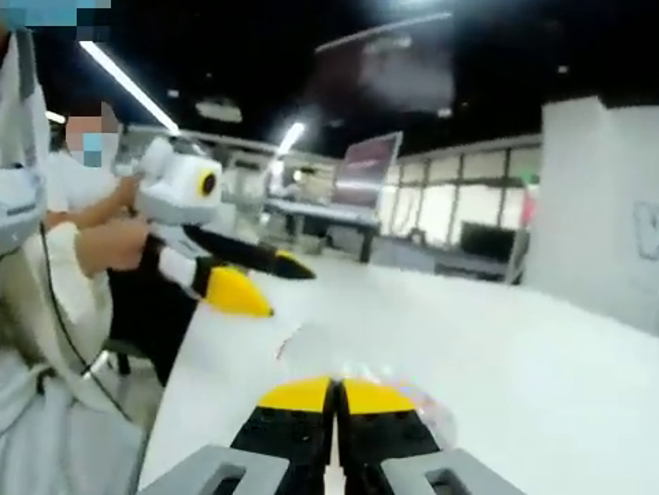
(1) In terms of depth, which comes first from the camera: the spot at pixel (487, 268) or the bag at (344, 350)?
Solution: I'd say the bag at (344, 350).
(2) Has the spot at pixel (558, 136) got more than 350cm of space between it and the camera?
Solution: no
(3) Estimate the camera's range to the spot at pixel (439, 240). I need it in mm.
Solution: The spot at pixel (439, 240) sits about 4576mm away.
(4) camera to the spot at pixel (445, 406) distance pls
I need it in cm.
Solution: Depth: 18.9cm.
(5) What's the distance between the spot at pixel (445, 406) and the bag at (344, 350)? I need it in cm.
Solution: It's about 11.2cm.
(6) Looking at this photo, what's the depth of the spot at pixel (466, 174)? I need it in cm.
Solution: I'd say 421.6cm.
